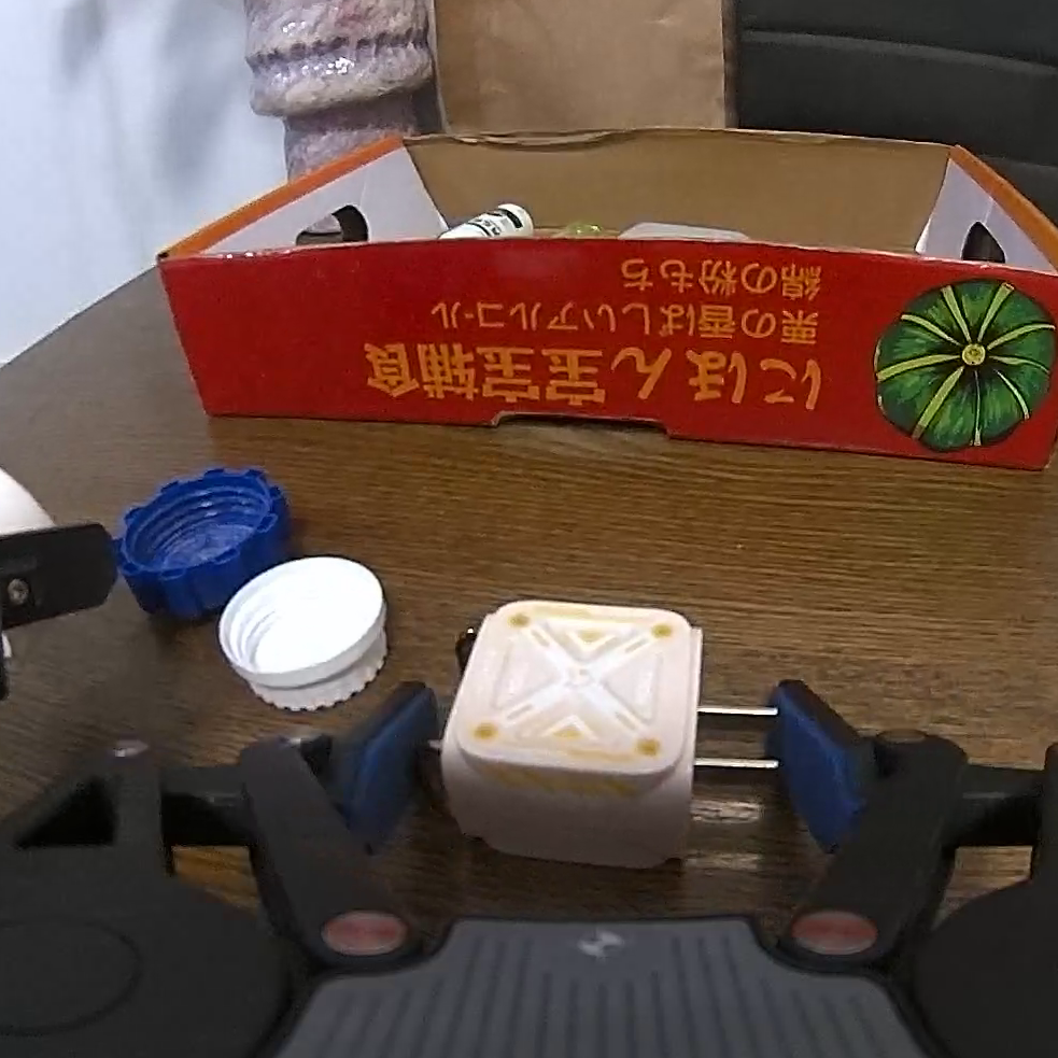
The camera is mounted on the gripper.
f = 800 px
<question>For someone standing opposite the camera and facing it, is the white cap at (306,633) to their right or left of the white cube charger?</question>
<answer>right</answer>
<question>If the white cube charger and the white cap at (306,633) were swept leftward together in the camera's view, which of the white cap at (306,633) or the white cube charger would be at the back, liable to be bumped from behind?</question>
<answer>the white cube charger</answer>
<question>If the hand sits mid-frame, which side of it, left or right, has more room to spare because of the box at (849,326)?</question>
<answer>left</answer>
